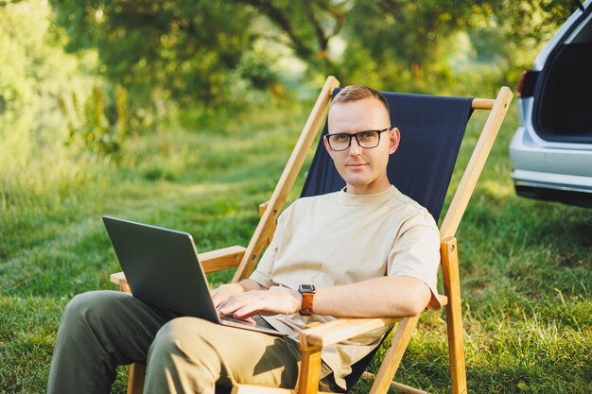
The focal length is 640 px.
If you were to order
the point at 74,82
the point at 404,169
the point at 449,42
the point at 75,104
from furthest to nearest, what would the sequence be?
the point at 449,42
the point at 74,82
the point at 75,104
the point at 404,169

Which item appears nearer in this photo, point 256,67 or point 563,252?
point 563,252

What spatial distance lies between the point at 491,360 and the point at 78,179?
15.5 ft

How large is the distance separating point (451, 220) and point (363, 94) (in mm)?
632

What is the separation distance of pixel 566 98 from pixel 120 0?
325 inches

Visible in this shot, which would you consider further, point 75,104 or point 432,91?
point 432,91

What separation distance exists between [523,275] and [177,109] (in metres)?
9.32

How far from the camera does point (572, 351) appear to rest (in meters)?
3.11

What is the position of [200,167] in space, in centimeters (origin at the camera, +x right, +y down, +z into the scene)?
(-125, -38, 831)

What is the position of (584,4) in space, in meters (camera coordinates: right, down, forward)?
(1.73, -1.15, 3.81)

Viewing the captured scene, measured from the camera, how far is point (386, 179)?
2.59 meters

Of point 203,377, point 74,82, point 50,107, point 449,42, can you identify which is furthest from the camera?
point 449,42

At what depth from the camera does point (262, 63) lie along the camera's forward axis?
13.2 meters

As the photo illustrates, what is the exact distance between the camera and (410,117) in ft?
10.3

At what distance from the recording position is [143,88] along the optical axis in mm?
11633

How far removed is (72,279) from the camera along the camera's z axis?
14.0 feet

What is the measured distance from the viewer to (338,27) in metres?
12.9

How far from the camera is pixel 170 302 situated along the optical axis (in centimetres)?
224

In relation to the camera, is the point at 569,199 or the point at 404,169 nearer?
the point at 404,169

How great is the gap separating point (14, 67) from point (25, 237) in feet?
11.7

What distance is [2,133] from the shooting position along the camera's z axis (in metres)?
7.09

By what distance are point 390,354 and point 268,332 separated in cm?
52

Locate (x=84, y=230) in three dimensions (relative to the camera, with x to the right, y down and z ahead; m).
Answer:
(-1.72, 0.27, 5.17)
